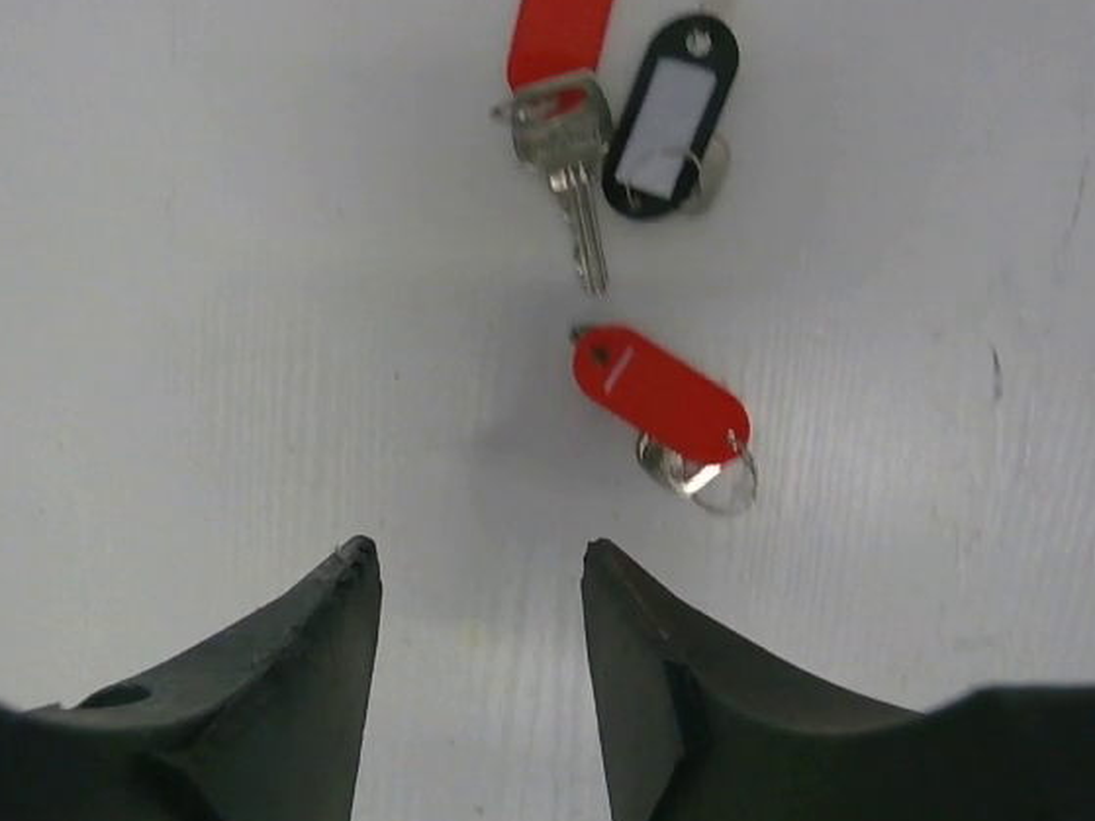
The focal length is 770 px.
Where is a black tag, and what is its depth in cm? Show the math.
Position in the image: (678, 95)
Opposite edges: (626, 101), (714, 131)
Size in pixels = √((714 - 626)² + (131 - 101)²) = 93 px
True size ≈ 2.2 cm
Depth = focal length · true size / size in pixels = 770 · 2.2 / 93 = 18.2 cm
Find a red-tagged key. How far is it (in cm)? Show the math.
Position in the image: (623, 369)
Opposite edges: (576, 341), (741, 447)
Size in pixels = √((741 - 576)² + (447 - 341)²) = 196 px
True size ≈ 4.9 cm
Depth = focal length · true size / size in pixels = 770 · 4.9 / 196 = 19.3 cm
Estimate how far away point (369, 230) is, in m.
0.20
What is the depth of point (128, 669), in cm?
24.2
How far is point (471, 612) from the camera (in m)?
0.22
